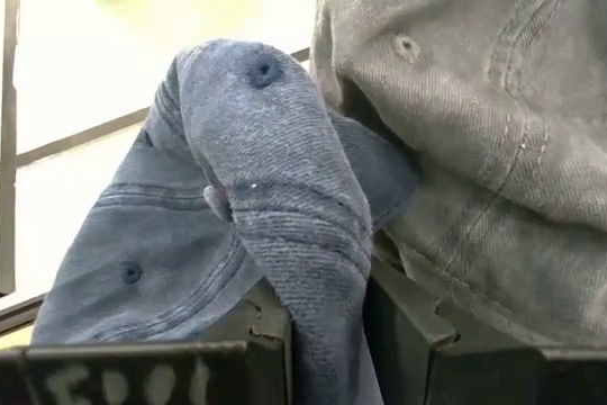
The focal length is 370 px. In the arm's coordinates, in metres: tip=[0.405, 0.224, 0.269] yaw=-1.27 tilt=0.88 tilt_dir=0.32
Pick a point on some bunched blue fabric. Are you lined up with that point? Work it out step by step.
Bunched blue fabric: pixel (299, 225)
Spot straight below the gripper: (335, 268)
Error right in the picture ≈ -0.010 m
Error up in the picture ≈ -0.002 m
Picture right, in the arm's axes = (cos(yaw), sin(yaw)) = (cos(-1.27), sin(-1.27)) = (0.296, -0.955)
Picture up, in the arm's axes = (-sin(yaw), cos(yaw)) = (0.955, 0.296)
Move = error right × picture right + error up × picture up = -0.010 × (0.296, -0.955) + (-0.002) × (0.955, 0.296) = (-0.005, 0.009) m
New position = tip + move = (0.405, 0.224) + (-0.005, 0.009) = (0.400, 0.233) m
Length of the move = √((-0.005)² + 0.009²) = 0.010 m
Lined up (within 0.02 m)? 0.010 < 0.02, so yes
